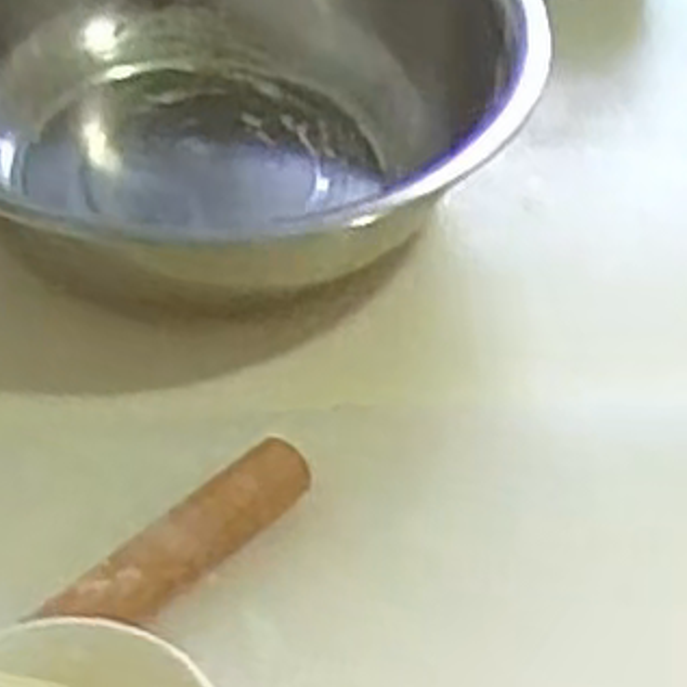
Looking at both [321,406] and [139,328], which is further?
[139,328]

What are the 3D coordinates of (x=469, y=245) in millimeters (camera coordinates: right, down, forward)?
(63, -48, 757)

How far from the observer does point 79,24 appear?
84.7 cm

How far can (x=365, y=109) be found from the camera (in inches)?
33.29

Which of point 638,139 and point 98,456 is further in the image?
point 638,139

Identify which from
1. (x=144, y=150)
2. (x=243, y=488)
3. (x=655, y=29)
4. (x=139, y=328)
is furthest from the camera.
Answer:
(x=655, y=29)

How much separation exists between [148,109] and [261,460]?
0.299 m

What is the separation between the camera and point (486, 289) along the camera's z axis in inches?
29.00

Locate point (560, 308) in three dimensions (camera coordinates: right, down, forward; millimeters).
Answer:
(105, -16, 729)

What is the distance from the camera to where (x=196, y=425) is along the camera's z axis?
25.41 inches

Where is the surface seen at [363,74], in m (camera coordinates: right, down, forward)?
(0.011, -0.148, 0.842)

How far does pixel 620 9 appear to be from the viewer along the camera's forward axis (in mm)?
935

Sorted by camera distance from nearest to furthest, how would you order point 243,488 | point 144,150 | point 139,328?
point 243,488
point 139,328
point 144,150

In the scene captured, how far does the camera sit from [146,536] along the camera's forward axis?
579mm

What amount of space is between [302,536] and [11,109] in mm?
331

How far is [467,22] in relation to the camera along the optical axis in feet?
2.618

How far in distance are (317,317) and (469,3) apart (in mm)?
195

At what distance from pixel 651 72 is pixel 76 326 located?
1.268 feet

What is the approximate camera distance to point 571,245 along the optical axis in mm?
782

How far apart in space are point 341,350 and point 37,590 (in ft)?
0.620

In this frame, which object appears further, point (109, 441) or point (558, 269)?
point (558, 269)

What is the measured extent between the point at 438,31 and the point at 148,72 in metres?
0.168

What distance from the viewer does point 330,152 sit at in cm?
82.4
